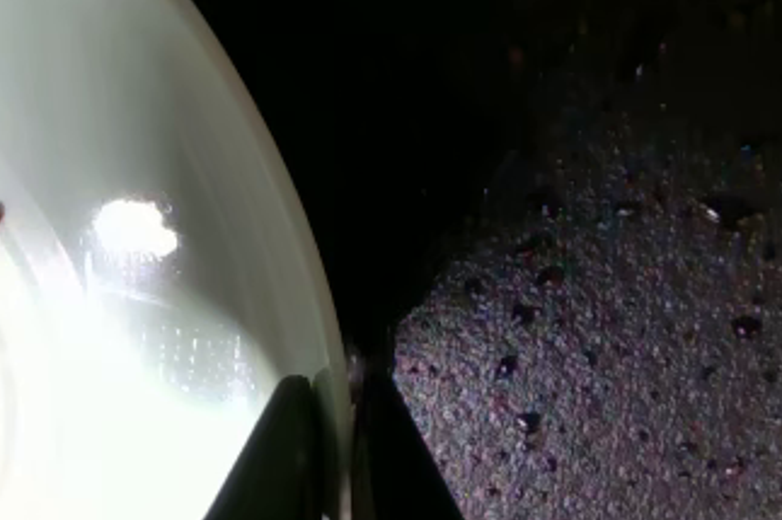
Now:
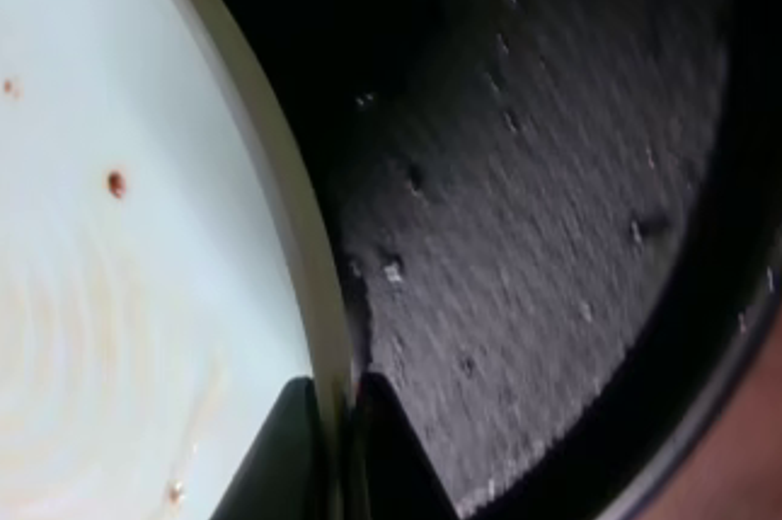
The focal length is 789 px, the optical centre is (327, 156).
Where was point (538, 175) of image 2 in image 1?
[561, 493]
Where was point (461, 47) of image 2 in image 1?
[447, 322]
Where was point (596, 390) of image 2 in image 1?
out of view
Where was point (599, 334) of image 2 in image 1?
out of view
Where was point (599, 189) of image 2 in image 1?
[648, 509]
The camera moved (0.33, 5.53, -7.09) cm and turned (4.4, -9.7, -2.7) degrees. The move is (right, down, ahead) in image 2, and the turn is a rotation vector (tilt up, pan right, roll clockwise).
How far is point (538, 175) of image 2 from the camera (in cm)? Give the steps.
Same point in image 1: (561, 493)
Lens distortion: small
With the camera's turn undone = (561, 493) rotated by (-4.4, 9.7, 2.7) degrees = (708, 609)
Shift in y = 609 - 175 = 434 px
Pixels from centre = 609 - 156 = 453 px
Depth = (focal length * move down - pixels from centre * move ahead) / shift = (789 * 5.53 - 453 * (-7.09)) / 434 = (4363.17 - (-3211.77)) / 434 = 7574.94 / 434 = 17.5 cm
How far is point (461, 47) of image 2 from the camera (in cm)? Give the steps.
Same point in image 1: (447, 322)
Lens distortion: small
With the camera's turn undone = (447, 322) rotated by (-4.4, 9.7, 2.7) degrees = (583, 404)
Shift in y = 404 - 47 = 357 px
Pixels from centre = 404 - 156 = 248 px
Depth = (focal length * move down - pixels from centre * move ahead) / shift = (789 * 5.53 - 248 * (-7.09)) / 357 = (4363.17 - (-1758.32)) / 357 = 6121.49 / 357 = 17.1 cm
